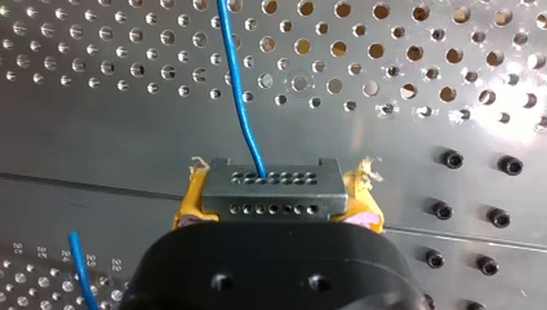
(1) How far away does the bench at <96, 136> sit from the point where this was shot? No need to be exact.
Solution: Roughly 253 millimeters.
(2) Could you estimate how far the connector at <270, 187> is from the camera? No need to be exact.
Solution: Roughly 118 millimeters.
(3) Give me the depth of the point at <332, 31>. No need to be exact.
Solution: Roughly 212 millimeters.
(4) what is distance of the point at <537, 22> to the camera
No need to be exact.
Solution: Roughly 193 millimeters.
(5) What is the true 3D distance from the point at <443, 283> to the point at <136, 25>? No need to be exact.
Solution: Roughly 240 millimeters.
